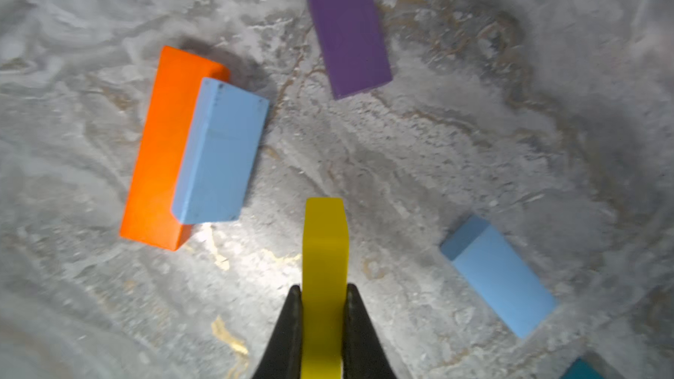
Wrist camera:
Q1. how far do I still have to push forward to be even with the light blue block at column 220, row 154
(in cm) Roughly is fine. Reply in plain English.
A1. Only counting the approach direction, the light blue block at column 220, row 154 is forward of the fingertip plane by 4 centimeters.

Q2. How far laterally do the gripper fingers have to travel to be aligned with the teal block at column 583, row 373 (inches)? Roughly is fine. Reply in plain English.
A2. Centering the tool tip on the teal block at column 583, row 373 calls for a sideways translation of 6 inches right.

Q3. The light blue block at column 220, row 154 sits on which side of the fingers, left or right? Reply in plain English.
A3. Compared with the jaws, the light blue block at column 220, row 154 is off to the left.

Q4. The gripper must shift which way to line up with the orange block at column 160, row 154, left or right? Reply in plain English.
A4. For alignment with the orange block at column 160, row 154, the direction of travel is left.

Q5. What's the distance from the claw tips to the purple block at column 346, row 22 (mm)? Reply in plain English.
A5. Measured from the fingertips, the purple block at column 346, row 22 is 113 millimeters away.

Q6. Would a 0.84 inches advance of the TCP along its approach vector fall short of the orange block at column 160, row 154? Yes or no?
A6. Yes.

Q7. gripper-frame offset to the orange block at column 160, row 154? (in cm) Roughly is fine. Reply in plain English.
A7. Using the gripper's own axes, the move from the fingertips to the orange block at column 160, row 154 is 8 centimeters left, 4 centimeters up and 4 centimeters forward.

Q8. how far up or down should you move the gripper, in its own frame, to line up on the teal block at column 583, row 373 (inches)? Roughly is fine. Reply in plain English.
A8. In the tool frame, the vertical correction needed to align with the teal block at column 583, row 373 is 4 inches down.

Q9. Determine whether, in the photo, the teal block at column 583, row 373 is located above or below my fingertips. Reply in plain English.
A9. In the photo, the teal block at column 583, row 373 is below the fingertips.

